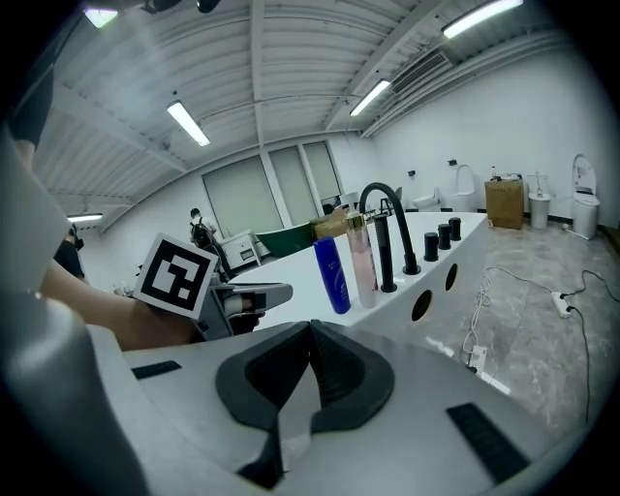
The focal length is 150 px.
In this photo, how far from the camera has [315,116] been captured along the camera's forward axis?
8.809ft

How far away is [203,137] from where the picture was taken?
5.730ft

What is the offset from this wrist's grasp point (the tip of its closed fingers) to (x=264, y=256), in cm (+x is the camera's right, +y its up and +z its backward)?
(-105.9, -16.1, -320.1)

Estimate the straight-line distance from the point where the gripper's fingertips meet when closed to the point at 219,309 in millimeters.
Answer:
80

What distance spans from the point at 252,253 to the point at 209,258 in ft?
10.468

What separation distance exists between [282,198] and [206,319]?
362.4 cm

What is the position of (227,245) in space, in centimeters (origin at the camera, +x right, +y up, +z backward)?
(-179.9, 3.1, -290.1)

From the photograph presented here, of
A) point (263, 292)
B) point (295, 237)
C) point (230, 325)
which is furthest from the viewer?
point (295, 237)

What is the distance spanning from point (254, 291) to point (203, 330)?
0.221ft

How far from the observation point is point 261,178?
3.276 m

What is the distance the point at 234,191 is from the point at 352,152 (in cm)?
323.4

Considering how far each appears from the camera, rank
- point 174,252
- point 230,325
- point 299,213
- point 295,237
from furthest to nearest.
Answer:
1. point 299,213
2. point 295,237
3. point 230,325
4. point 174,252

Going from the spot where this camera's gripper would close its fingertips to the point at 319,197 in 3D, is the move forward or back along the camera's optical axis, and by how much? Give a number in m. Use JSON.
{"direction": "forward", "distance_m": 3.516}

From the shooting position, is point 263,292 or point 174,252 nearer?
point 174,252

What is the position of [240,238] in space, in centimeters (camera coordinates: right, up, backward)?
(-150.4, 17.7, -296.2)

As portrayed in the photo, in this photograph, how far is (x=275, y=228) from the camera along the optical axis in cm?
356.6

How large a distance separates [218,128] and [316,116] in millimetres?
2114

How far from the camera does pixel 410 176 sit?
9.735 feet

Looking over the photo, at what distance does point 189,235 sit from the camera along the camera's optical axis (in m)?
2.975

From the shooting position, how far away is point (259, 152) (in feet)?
10.227

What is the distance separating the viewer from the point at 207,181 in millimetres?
2968

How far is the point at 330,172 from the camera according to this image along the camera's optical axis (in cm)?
363.0

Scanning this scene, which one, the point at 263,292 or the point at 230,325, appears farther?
the point at 263,292

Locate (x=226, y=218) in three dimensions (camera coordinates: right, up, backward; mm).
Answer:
(-2050, 693, -3228)

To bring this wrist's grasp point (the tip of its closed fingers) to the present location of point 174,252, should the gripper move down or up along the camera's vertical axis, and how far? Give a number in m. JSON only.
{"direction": "up", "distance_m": 0.049}

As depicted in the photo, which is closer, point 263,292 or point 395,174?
point 263,292

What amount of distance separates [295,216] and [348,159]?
2113 mm
